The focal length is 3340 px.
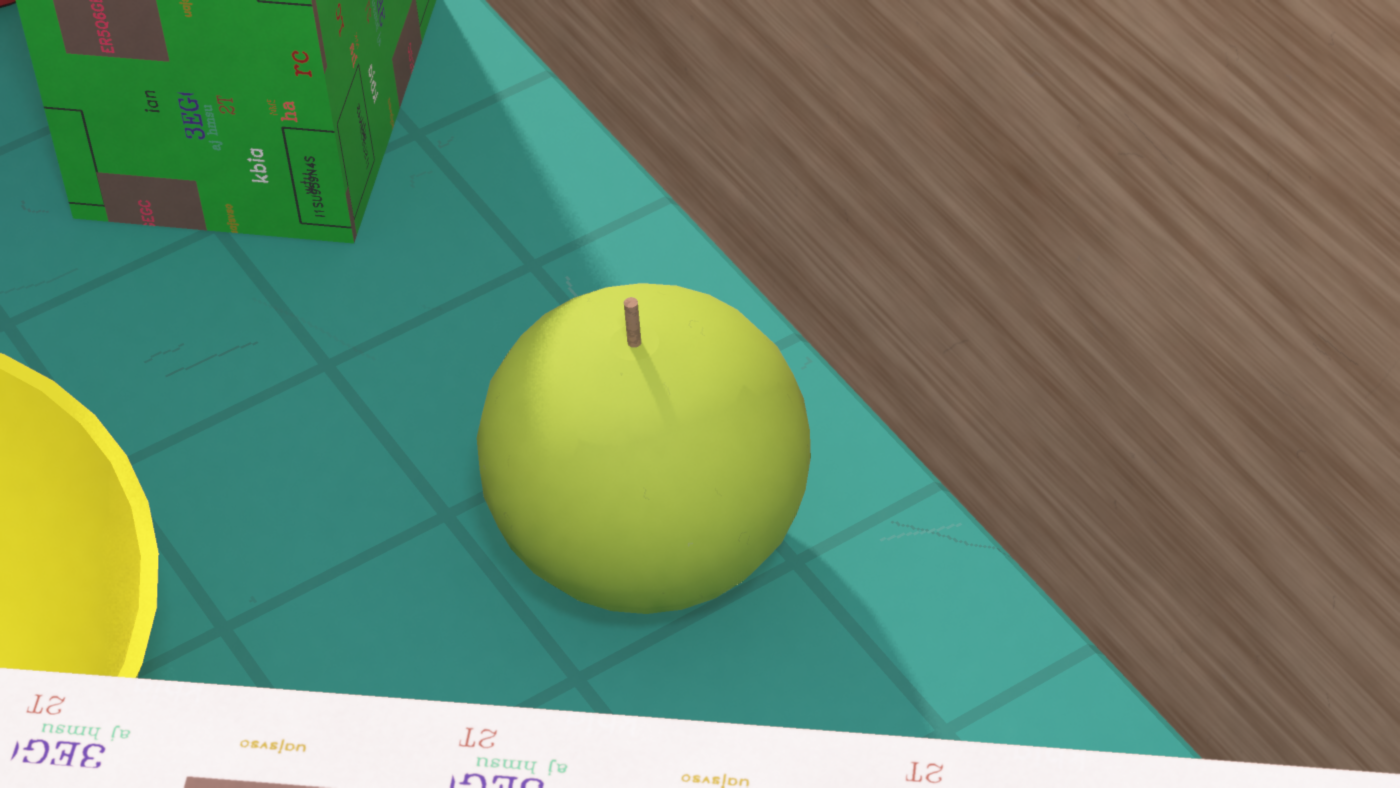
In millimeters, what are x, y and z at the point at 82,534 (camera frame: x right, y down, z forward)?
(-111, 25, 601)

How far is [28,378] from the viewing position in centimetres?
60.5

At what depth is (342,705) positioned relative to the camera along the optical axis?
0.391m

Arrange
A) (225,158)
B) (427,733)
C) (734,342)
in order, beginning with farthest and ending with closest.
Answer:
(225,158) → (734,342) → (427,733)

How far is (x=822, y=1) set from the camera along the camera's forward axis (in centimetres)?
116.8

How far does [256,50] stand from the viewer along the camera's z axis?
2.129 ft

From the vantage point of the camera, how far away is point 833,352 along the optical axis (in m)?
1.300

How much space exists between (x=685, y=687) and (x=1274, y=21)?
1.276 ft

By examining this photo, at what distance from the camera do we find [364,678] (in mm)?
610

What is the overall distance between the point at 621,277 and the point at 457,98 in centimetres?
6.6

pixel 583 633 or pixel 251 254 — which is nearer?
pixel 583 633

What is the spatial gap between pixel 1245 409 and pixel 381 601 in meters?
0.472

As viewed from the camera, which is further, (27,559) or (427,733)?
(27,559)

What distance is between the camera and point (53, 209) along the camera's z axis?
2.288 feet

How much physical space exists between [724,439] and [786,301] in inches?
29.09

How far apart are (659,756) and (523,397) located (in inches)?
8.29

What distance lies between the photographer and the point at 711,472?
0.580 meters

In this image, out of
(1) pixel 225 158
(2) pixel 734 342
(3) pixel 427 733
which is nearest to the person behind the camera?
(3) pixel 427 733

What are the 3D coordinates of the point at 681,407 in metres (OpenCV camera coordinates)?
(-0.003, 0.002, 0.580)

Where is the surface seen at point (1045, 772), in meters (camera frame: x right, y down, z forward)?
(0.039, 0.043, 0.379)

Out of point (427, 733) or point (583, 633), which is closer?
point (427, 733)

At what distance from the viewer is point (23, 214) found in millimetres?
697

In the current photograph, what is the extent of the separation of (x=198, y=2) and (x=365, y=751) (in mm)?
287
